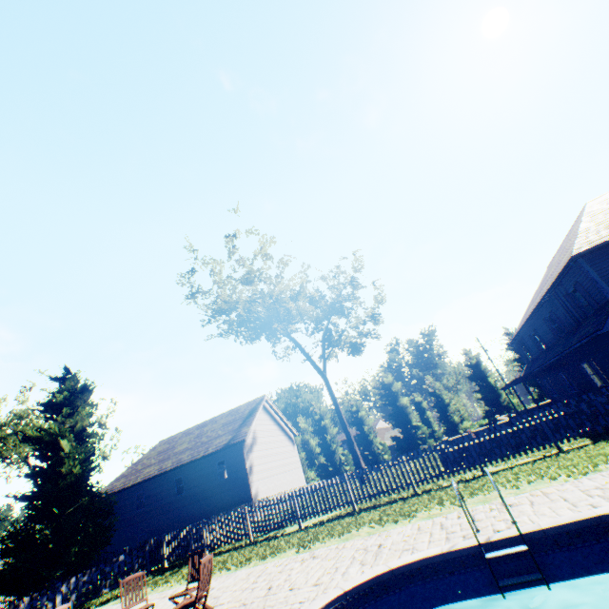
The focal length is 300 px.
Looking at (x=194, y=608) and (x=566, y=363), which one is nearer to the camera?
(x=194, y=608)

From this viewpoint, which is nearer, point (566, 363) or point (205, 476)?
point (566, 363)

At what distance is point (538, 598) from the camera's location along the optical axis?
4.81 m

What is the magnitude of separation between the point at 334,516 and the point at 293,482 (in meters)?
20.8

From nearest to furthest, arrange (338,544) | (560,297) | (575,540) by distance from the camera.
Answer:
(575,540) → (338,544) → (560,297)

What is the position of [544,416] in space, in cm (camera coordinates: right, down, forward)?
(881, 410, 1116)

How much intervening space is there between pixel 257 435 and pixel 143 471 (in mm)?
13327

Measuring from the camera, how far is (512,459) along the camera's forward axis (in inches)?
478

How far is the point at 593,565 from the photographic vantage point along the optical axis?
4676mm

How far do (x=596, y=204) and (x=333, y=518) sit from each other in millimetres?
23607

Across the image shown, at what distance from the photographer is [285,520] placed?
1374 cm

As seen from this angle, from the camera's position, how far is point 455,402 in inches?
2164

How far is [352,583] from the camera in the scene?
5398mm

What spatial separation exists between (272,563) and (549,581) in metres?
6.96

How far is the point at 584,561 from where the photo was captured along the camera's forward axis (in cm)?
473

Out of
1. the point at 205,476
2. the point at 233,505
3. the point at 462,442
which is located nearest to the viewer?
the point at 462,442

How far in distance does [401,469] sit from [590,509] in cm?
825

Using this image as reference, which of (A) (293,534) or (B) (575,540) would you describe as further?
(A) (293,534)

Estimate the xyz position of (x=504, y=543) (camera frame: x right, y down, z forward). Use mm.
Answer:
(3392, 4052, 5156)

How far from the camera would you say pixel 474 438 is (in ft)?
38.9

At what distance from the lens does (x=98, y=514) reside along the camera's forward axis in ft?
57.6

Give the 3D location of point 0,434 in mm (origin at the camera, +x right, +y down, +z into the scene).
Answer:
(-30109, 12864, 30156)

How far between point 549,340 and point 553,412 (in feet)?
48.7
